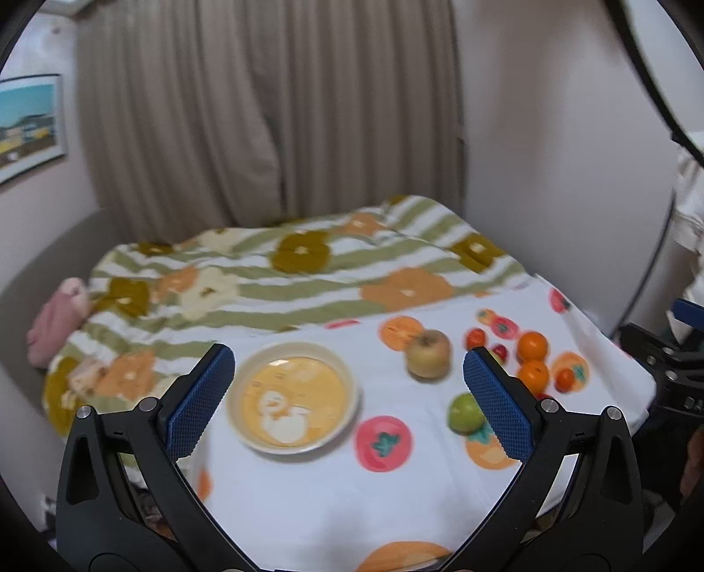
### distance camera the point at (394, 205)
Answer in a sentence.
The z-distance from the camera to the point at (394, 205) is 1294 mm.

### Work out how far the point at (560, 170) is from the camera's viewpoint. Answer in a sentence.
The camera depth at the point at (560, 170) is 732 mm.

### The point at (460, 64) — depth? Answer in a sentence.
In camera coordinates, the point at (460, 64) has a depth of 1077 mm.

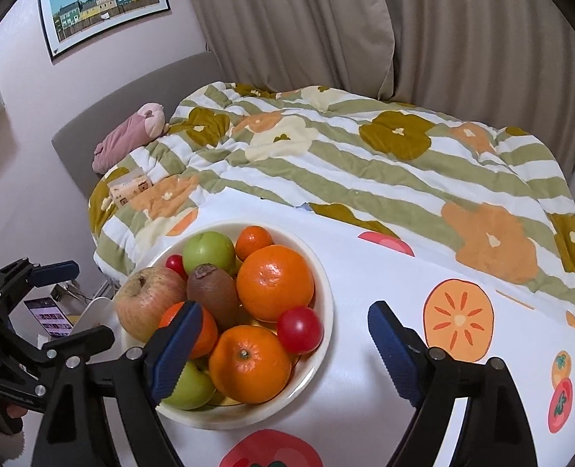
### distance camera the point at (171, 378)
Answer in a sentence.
The z-distance from the camera to the point at (171, 378) is 70 mm.

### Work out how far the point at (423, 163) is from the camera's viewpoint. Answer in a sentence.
The camera depth at the point at (423, 163) is 572 mm.

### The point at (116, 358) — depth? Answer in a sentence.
In camera coordinates, the point at (116, 358) has a depth of 185 mm.

